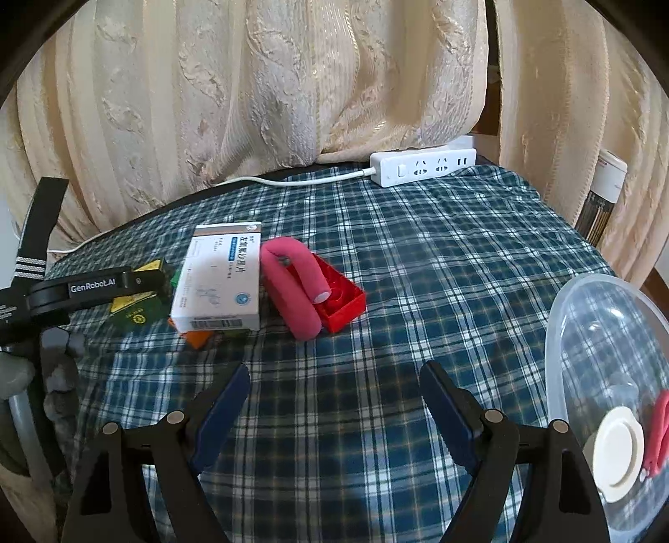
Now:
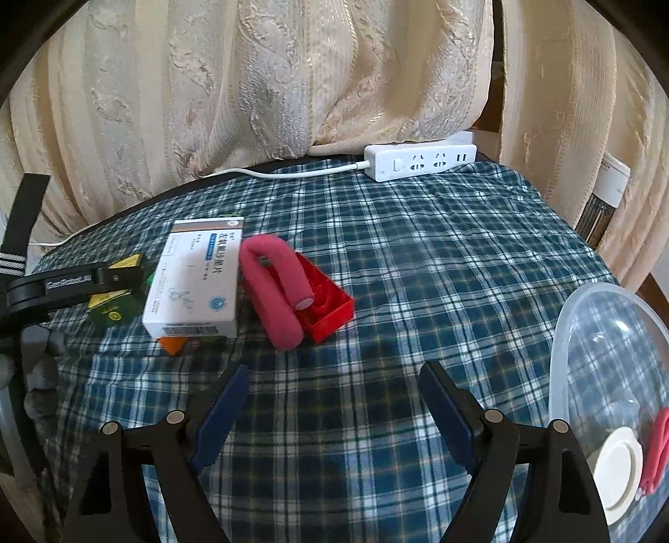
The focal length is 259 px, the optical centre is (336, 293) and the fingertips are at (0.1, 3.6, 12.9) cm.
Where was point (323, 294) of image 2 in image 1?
[338, 289]
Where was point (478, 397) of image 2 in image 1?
[480, 381]
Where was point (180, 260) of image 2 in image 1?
[204, 260]
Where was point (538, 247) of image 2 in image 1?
[535, 243]
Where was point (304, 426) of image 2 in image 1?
[323, 408]
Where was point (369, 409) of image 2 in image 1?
[381, 391]
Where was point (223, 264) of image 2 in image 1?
[246, 264]
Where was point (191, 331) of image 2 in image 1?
[217, 325]
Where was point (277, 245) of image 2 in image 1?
[295, 246]
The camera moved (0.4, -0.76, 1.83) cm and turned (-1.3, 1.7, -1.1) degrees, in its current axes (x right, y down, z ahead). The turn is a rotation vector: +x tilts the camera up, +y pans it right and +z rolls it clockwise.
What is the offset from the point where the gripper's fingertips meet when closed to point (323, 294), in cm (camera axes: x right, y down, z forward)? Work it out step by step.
Same point in image 1: (338, 289)
Lens distortion: small
Corrected for the turn = (338, 289) rotated by (1.3, -1.7, 1.1) degrees = (330, 283)
Disparity in y = 283 - 294 = -11 px
Pixels from centre = 283 - 293 = -10 px
Depth = (focal length * move down - pixels from centre * move ahead) / disparity = (259 * (-0.76) - (-10) * 1.83) / (-11) = (-196.84 - (-18.3)) / (-11) = -178.54 / (-11) = 16.2 cm
Right of the camera = (x - centre x) * depth / focal length = (323 - 336) * 16.2 / 259 = -0.8 cm
Down from the camera = (y - centre y) * depth / focal length = (294 - 293) * 16.2 / 259 = 0.1 cm
From the fingertips = (right, down, depth) - fingertips = (-0.8, 0.1, 16.2) - (0.1, 3.6, 12.9) = (-0.9, -3.5, 3.3) cm
Would the fingertips close on that exact spot? no
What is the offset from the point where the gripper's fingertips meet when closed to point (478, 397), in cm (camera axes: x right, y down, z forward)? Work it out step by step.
Same point in image 1: (480, 381)
Lens distortion: too large to triangulate
Depth: about 12.6 cm
Right of the camera: about 8.4 cm
Down from the camera: about 6.1 cm
From the fingertips = (right, down, depth) - fingertips = (8.4, 6.1, 12.6) - (0.1, 3.6, 12.9) = (8.3, 2.5, -0.3) cm
Would the fingertips close on that exact spot? no
